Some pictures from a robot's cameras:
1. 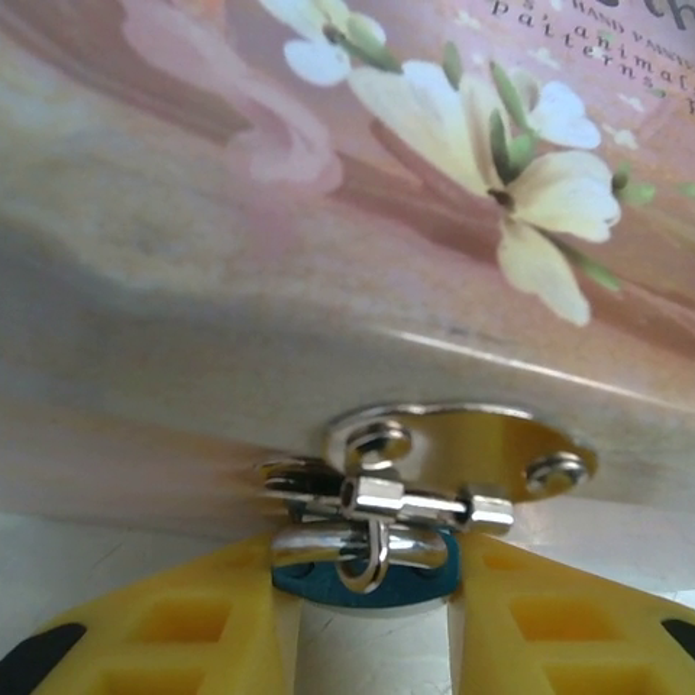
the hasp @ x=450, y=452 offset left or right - 0.8cm to the right
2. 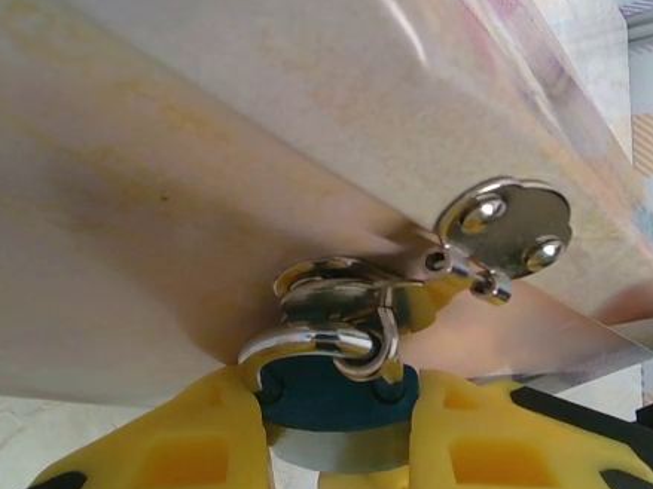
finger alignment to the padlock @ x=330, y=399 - 0.2cm to the left, 1.1cm up
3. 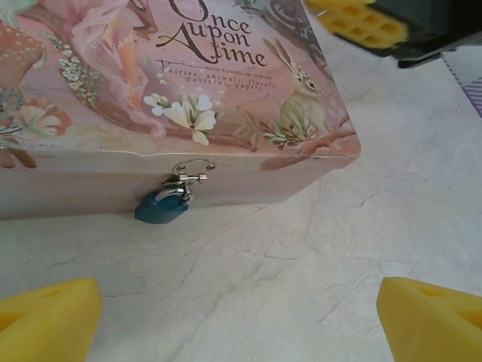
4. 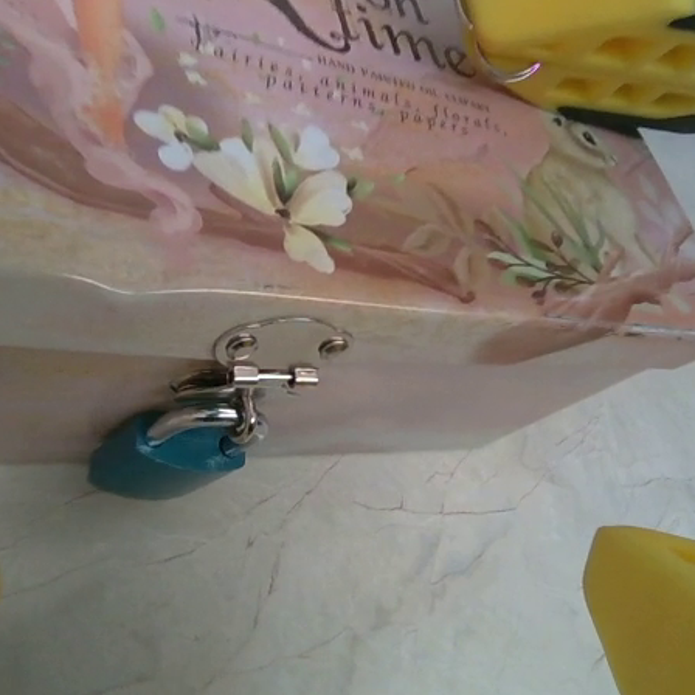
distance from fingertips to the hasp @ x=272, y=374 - 3.0cm
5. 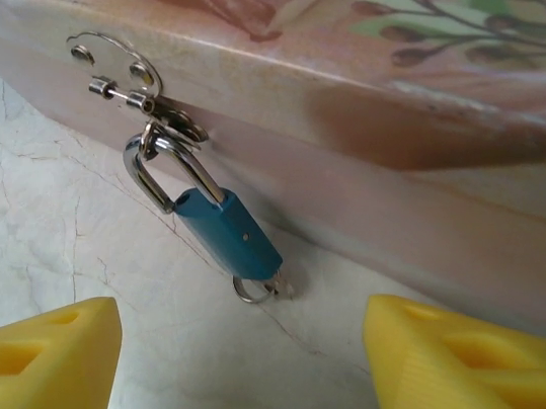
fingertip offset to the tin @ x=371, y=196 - 2.4cm to the right, 3.5cm up, 0.3cm back
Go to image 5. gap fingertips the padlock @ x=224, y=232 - 2.0cm
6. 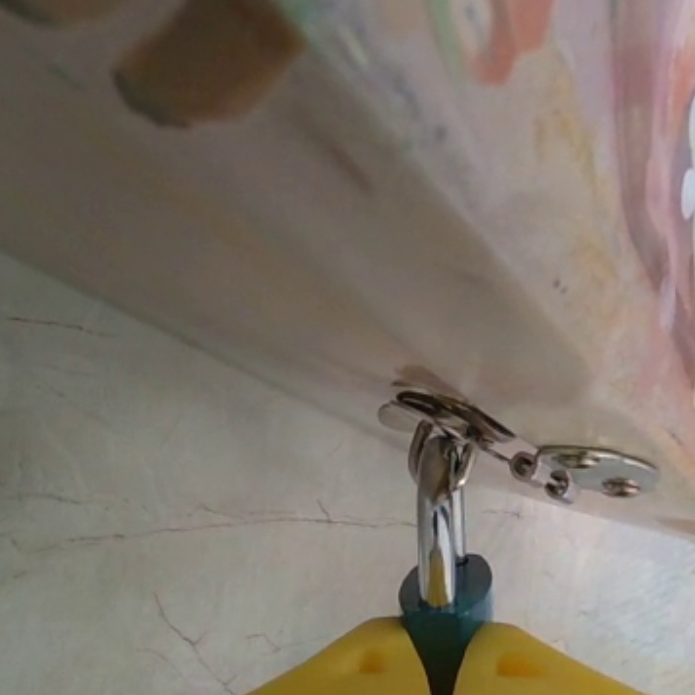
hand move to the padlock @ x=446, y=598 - 0.0cm to the right, 1.0cm up, 0.1cm forward
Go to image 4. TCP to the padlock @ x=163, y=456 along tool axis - 3.1cm
